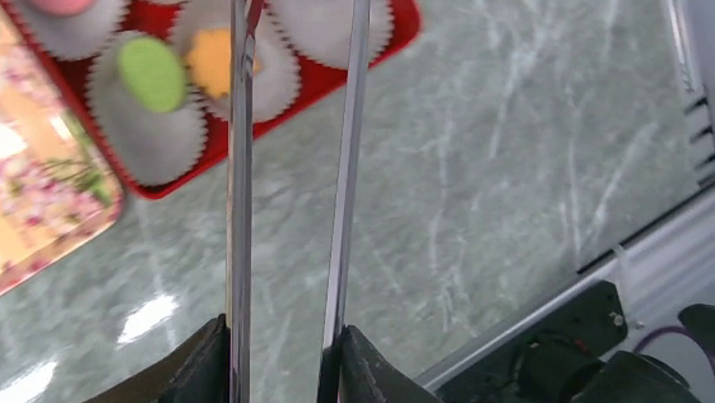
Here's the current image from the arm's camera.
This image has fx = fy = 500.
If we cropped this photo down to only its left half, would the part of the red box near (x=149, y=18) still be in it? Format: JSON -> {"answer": "yes"}
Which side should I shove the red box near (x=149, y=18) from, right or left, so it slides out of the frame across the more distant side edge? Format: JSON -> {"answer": "left"}
